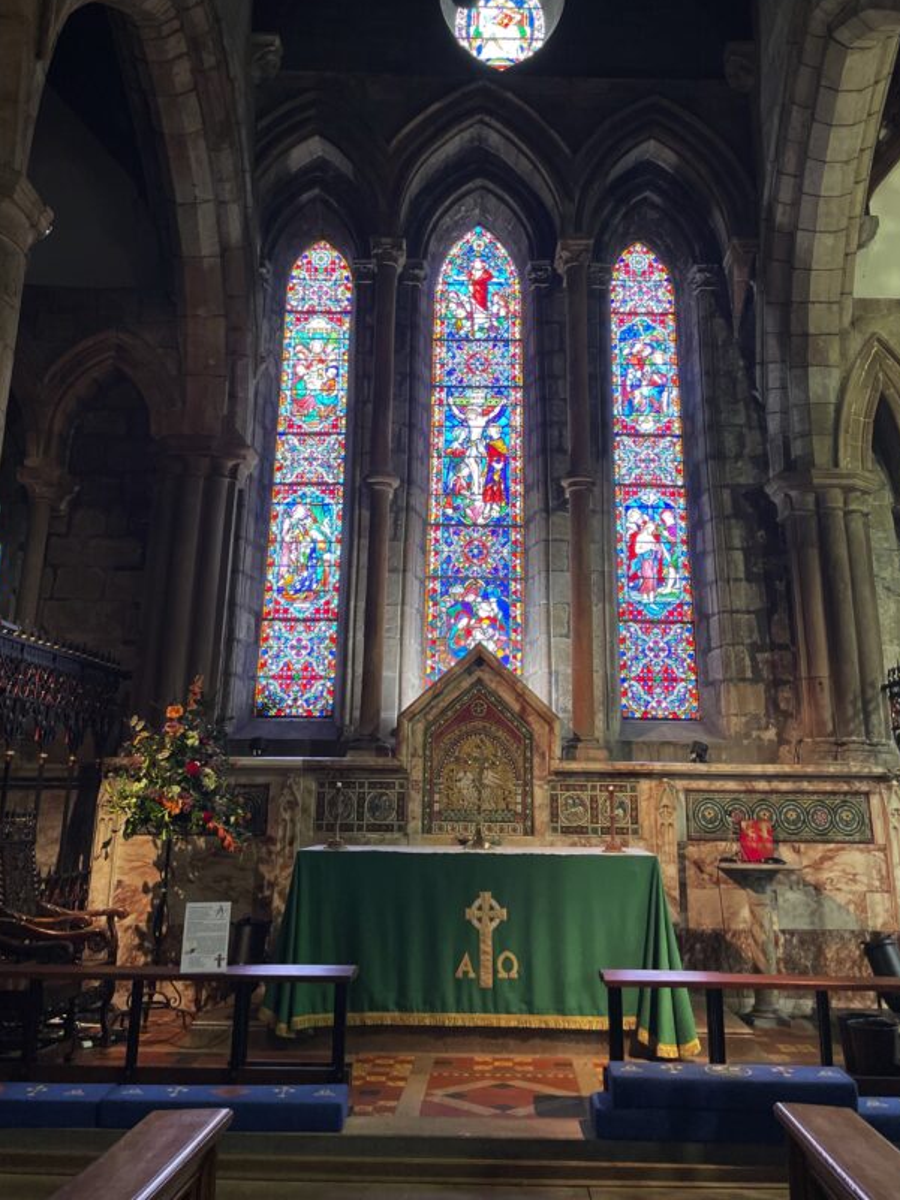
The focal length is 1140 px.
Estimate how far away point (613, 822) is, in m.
6.486
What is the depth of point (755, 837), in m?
6.980
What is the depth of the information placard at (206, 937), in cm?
444.1
